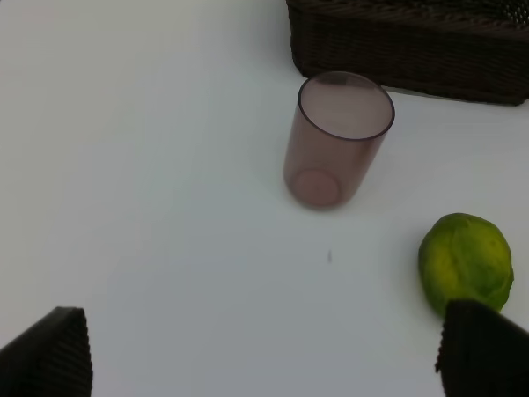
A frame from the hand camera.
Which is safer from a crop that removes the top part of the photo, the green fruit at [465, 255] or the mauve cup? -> the green fruit
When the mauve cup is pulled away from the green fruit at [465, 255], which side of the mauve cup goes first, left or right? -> left
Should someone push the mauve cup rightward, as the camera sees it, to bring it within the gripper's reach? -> no
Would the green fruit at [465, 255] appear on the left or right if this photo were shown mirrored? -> left
